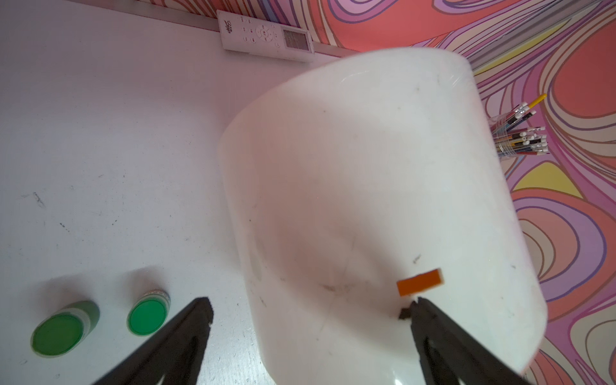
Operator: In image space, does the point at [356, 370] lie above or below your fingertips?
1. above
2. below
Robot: 2
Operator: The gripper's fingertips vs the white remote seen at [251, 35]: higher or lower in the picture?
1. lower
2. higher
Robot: 1
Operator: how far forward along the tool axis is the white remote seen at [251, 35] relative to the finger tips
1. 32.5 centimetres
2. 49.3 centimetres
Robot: 1
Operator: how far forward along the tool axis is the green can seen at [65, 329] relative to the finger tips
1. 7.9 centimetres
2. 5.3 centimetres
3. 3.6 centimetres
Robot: 2
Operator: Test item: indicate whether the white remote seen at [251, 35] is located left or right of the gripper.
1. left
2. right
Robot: 1
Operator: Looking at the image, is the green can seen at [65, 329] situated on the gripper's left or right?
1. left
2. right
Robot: 1
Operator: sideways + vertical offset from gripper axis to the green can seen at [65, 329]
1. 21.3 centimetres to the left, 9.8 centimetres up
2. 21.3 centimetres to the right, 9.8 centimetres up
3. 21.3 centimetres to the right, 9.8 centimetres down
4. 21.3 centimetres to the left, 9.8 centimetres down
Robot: 4
